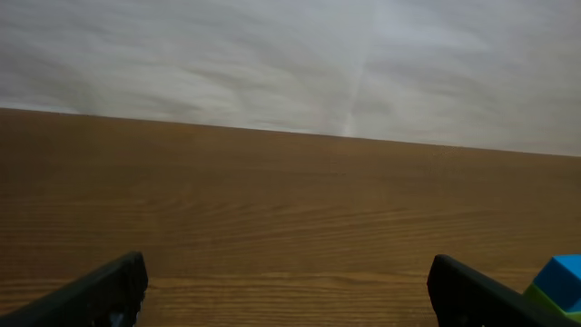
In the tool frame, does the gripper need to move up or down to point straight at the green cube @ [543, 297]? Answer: Down
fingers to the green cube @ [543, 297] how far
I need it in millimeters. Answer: Around 252 mm
